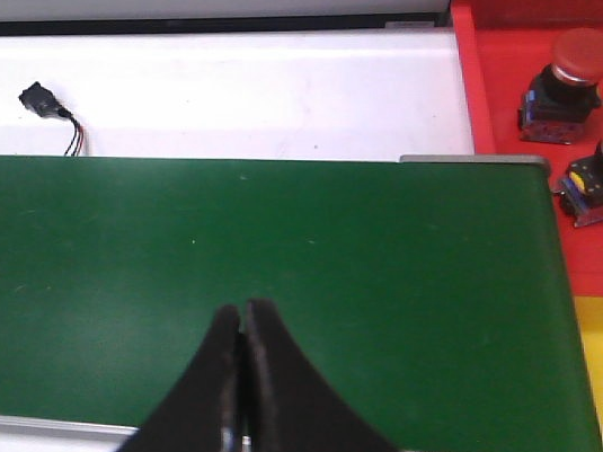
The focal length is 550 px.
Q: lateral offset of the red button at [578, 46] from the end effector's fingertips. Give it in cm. Something like 19.2 cm right.
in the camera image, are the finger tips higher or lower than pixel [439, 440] The finger tips are higher in the camera image.
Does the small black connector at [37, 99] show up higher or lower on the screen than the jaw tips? The small black connector at [37, 99] is higher in the image.
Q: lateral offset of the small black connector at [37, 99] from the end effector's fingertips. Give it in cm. Something like 15.6 cm left.
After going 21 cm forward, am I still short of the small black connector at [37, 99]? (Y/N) Y.
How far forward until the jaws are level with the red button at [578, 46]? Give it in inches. Around 8.9 in forward.
